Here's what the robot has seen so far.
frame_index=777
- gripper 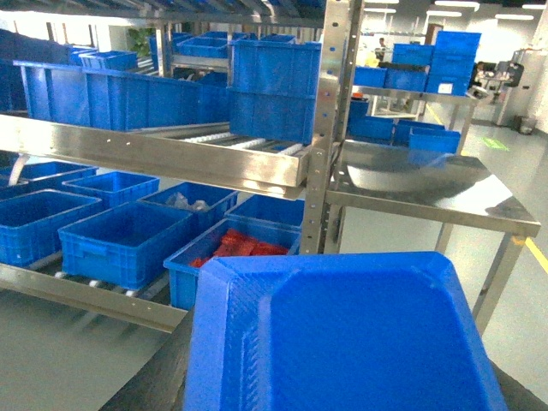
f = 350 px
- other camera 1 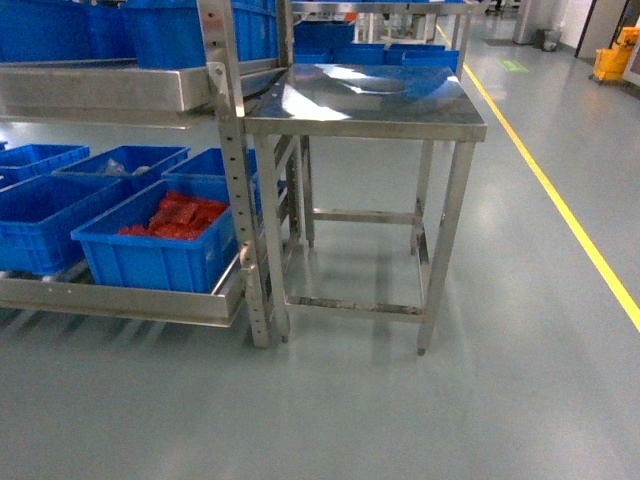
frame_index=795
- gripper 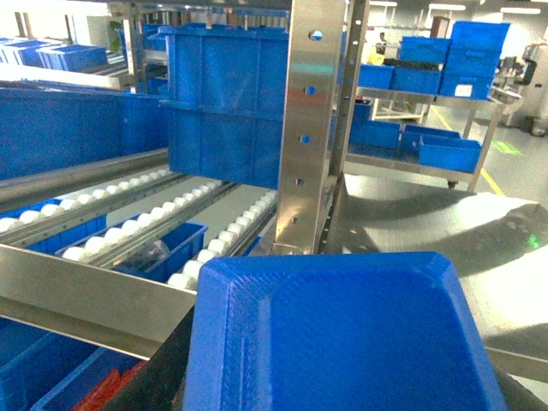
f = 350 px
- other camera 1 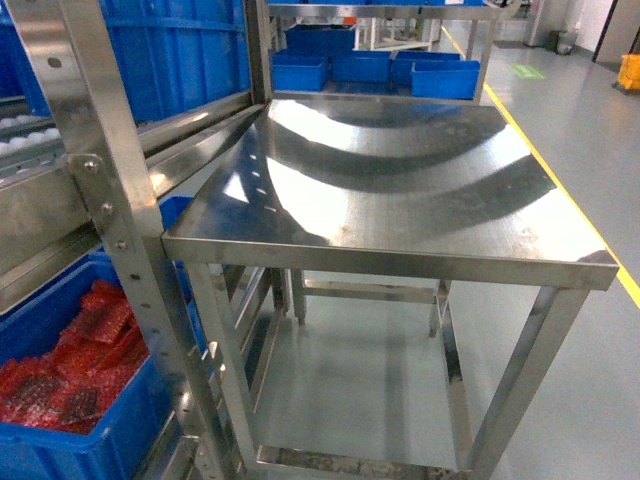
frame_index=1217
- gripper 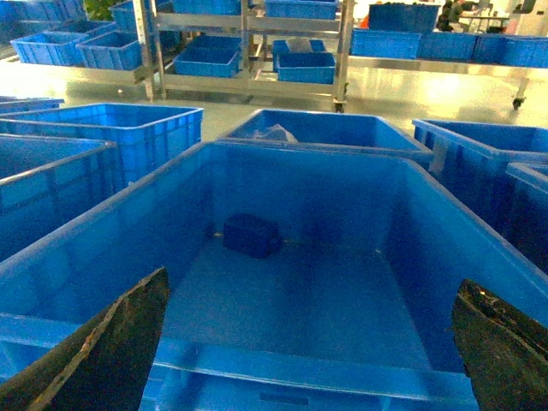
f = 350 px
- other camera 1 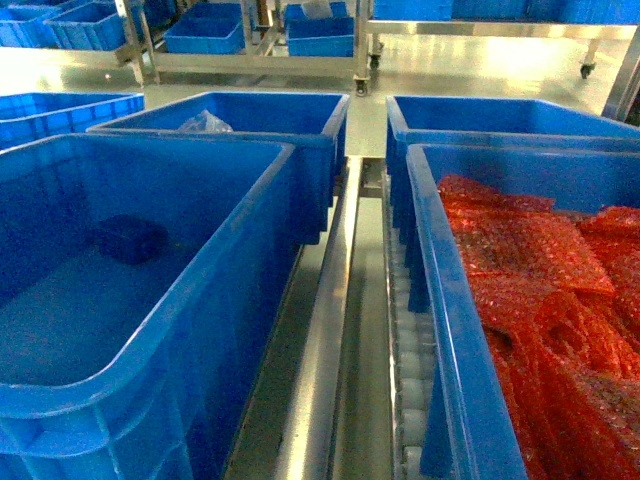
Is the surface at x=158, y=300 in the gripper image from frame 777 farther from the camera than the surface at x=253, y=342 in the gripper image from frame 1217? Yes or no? yes
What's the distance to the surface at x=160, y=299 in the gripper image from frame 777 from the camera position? 115.0 centimeters
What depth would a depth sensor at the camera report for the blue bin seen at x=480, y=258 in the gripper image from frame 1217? 27.8 centimeters
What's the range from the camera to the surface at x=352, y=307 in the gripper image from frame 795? 6.3 centimeters
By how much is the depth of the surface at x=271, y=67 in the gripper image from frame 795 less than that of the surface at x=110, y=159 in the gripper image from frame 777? 20.5 centimeters
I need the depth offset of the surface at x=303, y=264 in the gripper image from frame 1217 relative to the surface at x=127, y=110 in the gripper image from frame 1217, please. -51.2 centimeters
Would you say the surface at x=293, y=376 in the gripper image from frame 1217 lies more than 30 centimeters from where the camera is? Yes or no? no
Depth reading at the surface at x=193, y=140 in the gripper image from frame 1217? 94.9 centimeters
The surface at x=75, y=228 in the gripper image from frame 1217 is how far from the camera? 24.3 centimeters
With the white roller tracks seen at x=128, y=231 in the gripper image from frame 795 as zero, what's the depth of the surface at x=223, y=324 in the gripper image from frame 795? -44.5 centimeters
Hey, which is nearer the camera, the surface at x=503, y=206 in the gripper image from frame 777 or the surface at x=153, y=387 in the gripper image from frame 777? the surface at x=153, y=387 in the gripper image from frame 777
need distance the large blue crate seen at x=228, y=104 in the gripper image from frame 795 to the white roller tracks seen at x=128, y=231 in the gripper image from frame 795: 38.4 centimeters
